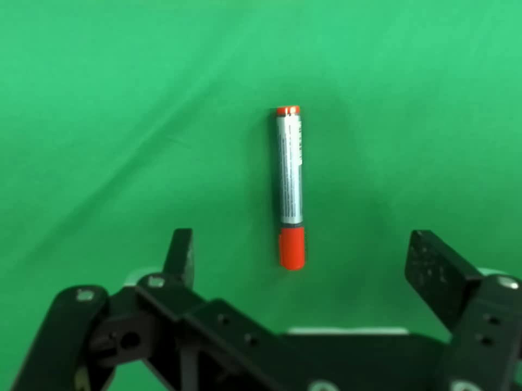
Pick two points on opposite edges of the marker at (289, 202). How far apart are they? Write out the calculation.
Real span: about 12.6 cm
Edges: (287, 106), (292, 269)
Apparent span = sqrt((292 - 287)^2 + (269 - 106)^2) = 163 px
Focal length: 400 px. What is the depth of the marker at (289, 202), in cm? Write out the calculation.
Distance from the camera = focal length * real span / apparent span = 400 * 12.6 / 163 = 30.9 cm
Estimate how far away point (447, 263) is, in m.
0.132
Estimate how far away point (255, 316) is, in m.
0.332
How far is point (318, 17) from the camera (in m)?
0.294
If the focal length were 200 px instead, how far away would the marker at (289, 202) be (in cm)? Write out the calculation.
Distance from the camera = focal length * real span / apparent span = 200 * 12.6 / 163 = 15.5 cm
